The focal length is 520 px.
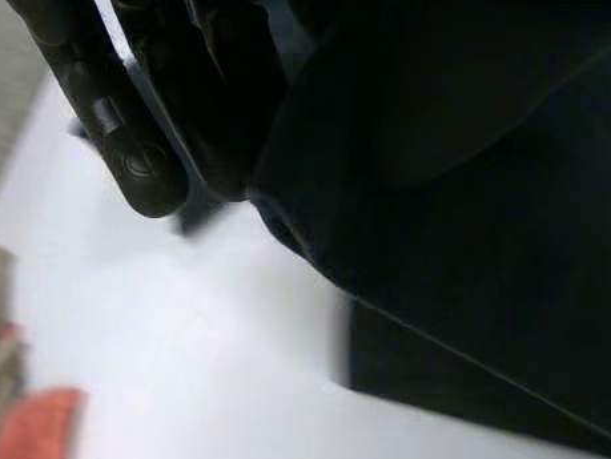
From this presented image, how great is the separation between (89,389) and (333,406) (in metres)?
0.201

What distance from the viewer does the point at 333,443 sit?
0.233 m

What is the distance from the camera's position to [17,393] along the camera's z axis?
16.28 inches

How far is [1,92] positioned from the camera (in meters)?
0.678

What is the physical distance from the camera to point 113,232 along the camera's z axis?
1.362ft

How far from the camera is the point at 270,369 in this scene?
266 millimetres

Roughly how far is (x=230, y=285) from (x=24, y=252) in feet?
1.079

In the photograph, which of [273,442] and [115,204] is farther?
[115,204]

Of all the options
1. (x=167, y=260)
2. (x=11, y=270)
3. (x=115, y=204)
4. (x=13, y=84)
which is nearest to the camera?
(x=167, y=260)

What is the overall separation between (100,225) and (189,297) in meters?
0.156

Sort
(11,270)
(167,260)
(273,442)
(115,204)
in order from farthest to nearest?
(11,270) → (115,204) → (167,260) → (273,442)

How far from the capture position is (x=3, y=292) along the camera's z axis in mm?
507

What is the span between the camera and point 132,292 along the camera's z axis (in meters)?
0.368

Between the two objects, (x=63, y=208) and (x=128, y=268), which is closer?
(x=128, y=268)

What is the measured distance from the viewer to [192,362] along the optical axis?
30.3cm

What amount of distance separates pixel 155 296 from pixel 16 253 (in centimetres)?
27.9

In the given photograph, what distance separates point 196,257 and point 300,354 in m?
0.110

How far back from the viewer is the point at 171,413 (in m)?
0.300

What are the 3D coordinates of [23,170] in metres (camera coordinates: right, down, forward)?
(-0.350, -0.073, 0.634)

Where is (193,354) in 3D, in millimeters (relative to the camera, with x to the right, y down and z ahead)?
(-65, 72, 304)

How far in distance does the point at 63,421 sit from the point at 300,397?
196 millimetres

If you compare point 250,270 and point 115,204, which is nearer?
point 250,270

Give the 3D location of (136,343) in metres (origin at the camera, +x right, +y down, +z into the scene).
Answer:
(-0.111, 0.075, 0.342)
